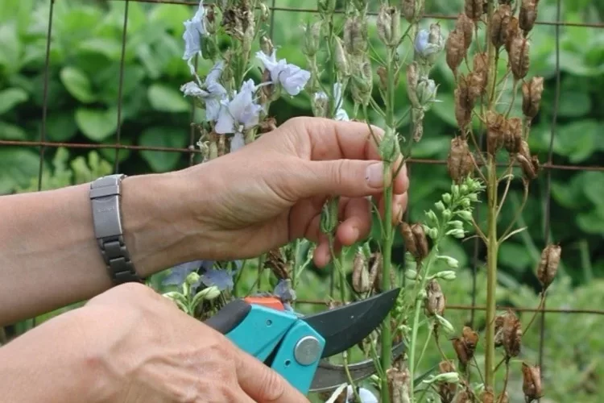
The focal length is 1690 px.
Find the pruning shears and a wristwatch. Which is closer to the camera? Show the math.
Pruning shears: pixel (304, 337), depth: about 89.7 cm
Wristwatch: pixel (111, 228), depth: about 101.3 cm
Compare the depths: 89.7 < 101.3
Answer: pruning shears
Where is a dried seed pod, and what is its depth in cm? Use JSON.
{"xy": [548, 264], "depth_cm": 96.5}
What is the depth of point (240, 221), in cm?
99.3
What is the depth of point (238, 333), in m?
0.883
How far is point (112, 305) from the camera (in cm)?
79.2
